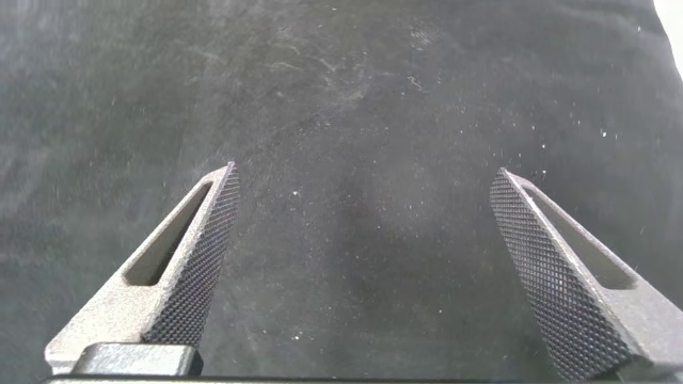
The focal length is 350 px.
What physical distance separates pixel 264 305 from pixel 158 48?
7.80 inches

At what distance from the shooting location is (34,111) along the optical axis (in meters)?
0.23

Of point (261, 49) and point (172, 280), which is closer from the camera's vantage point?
point (172, 280)

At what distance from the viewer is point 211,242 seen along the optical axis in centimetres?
10.4

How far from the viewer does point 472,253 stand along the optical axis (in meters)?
0.20

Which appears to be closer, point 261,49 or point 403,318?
point 403,318

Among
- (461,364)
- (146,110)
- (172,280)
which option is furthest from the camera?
(146,110)

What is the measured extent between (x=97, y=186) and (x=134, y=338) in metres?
0.18

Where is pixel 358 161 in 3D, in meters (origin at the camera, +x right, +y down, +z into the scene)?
(0.012, -0.021, 0.217)

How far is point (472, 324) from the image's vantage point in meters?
0.18

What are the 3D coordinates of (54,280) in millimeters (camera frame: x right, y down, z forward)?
(-158, 47, 190)

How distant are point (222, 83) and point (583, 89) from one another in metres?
0.25

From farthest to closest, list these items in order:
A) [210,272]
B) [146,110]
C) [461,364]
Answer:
1. [146,110]
2. [461,364]
3. [210,272]

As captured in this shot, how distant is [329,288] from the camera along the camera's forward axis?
0.19m

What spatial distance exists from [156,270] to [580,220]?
222 mm

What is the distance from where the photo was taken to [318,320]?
0.18 m

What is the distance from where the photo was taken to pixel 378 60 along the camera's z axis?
24.6 cm

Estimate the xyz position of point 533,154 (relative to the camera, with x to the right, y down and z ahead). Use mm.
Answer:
(123, -26, 220)

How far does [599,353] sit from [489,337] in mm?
113

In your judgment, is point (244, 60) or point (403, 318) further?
point (244, 60)

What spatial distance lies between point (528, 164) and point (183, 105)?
0.748ft

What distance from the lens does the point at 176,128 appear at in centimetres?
22.5

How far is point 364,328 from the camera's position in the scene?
0.18 metres
